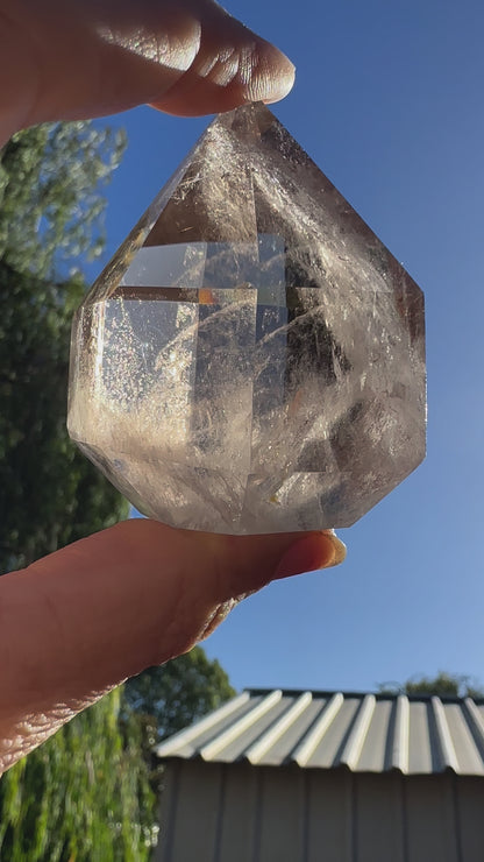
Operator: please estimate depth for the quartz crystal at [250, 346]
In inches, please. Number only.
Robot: 7.7
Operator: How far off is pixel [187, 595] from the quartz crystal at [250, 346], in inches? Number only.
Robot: 1.9
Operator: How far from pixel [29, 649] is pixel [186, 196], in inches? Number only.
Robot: 3.4
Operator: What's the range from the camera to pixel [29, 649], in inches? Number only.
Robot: 8.1
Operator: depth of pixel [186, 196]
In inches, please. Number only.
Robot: 8.2
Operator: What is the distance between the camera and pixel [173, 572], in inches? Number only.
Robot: 8.2
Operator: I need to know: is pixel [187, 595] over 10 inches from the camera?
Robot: no
